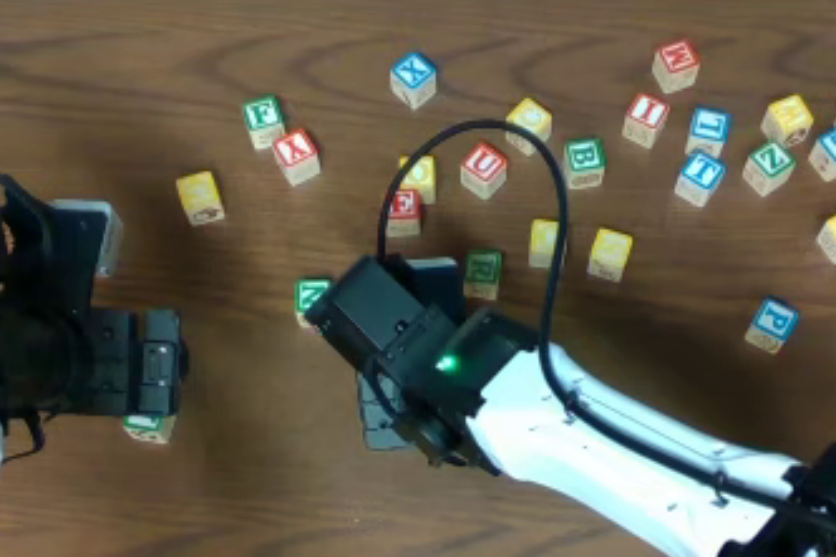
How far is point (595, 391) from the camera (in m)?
0.575
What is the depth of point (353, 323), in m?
0.678
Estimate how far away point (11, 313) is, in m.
0.568
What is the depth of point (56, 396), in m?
0.670
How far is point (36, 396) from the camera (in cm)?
64.4
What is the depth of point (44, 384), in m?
0.641
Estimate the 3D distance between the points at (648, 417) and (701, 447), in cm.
3.4
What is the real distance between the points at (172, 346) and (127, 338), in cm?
3.2
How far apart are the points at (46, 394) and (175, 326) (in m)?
0.093
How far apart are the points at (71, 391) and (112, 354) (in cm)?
3.2
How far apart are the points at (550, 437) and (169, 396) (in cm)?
26.4
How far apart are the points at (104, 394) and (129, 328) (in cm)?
4.3
